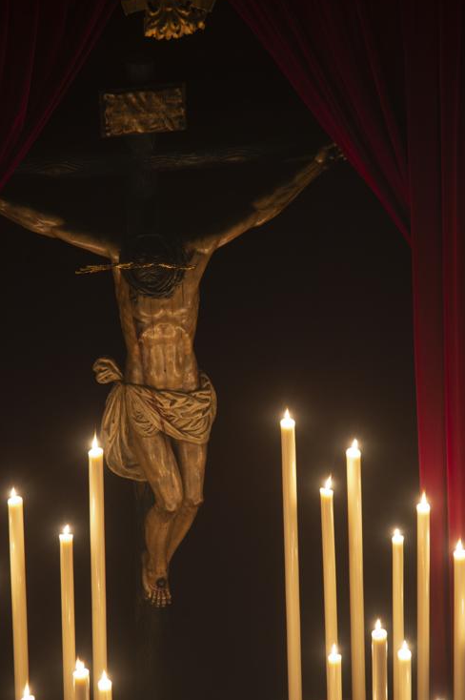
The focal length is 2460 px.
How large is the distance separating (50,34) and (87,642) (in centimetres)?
197

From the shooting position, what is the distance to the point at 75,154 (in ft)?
21.2

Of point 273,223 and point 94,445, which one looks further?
point 273,223

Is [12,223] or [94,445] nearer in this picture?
[94,445]

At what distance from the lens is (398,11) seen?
6525 millimetres

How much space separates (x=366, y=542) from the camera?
7.52 metres

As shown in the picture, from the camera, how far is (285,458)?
501cm

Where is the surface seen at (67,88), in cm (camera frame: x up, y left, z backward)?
(69, 43, -646)

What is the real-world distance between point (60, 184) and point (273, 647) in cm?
159

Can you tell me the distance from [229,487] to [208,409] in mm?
778

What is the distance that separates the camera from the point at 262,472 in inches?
293

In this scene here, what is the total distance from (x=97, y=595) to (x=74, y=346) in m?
2.00

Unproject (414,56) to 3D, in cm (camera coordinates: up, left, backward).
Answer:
(78, -48, -650)

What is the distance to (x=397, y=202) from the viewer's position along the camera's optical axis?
6674mm

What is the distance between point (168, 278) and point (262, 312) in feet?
2.99

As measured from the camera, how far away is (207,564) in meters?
7.48

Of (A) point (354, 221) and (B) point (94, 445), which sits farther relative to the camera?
(A) point (354, 221)

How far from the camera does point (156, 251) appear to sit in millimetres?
6357

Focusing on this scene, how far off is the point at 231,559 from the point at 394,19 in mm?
1861

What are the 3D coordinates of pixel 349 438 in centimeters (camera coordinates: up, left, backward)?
(-27, -35, -744)

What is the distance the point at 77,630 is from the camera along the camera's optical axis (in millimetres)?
7331
